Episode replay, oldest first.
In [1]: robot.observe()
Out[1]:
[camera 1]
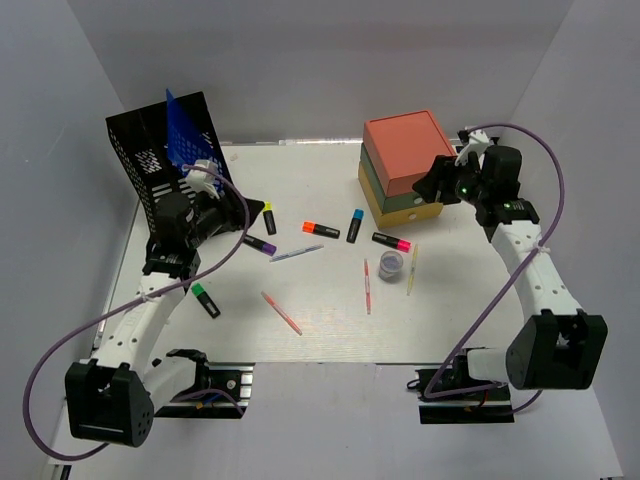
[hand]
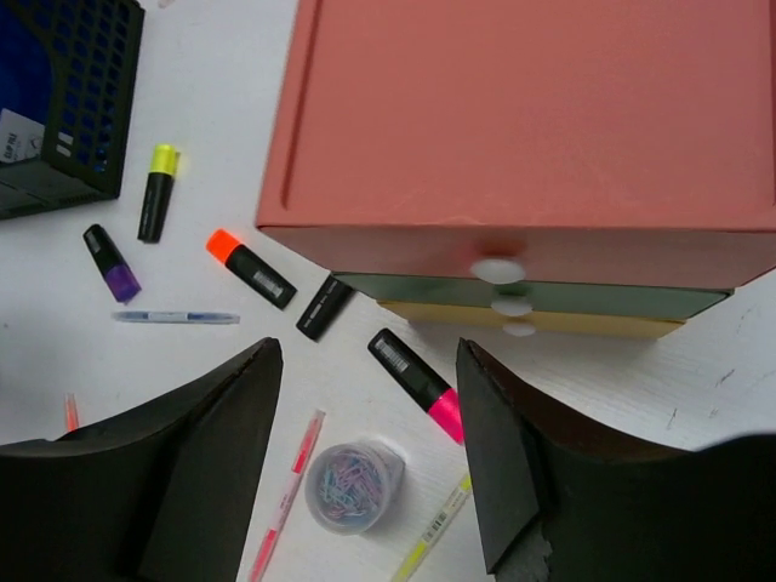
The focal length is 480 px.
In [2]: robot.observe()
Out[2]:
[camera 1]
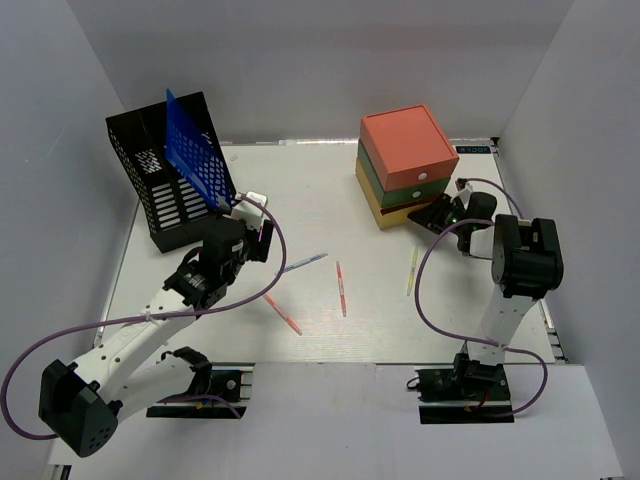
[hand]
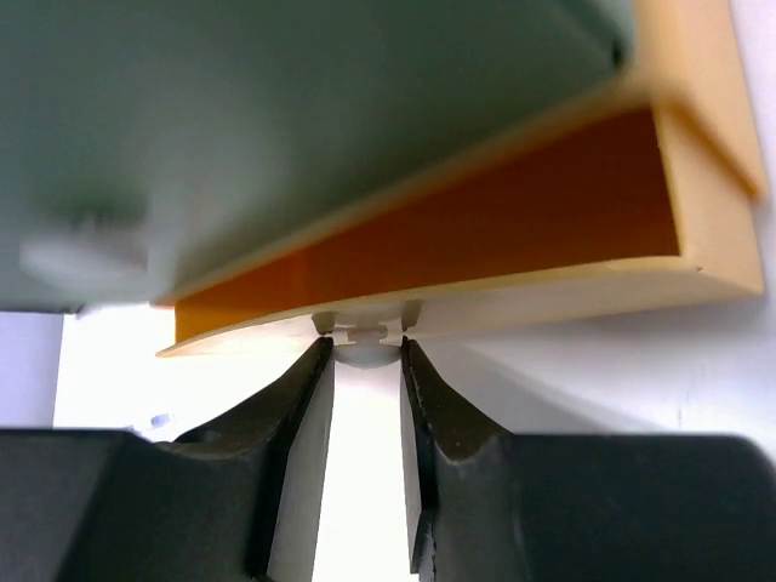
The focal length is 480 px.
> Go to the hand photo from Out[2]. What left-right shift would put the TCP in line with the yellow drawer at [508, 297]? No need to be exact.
Right by 3cm
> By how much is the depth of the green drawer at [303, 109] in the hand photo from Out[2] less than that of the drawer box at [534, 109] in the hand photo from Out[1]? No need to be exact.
10cm
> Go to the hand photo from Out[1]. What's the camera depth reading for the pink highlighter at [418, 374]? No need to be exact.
36cm
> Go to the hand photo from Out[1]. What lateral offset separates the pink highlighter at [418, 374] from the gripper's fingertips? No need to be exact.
Right by 3cm
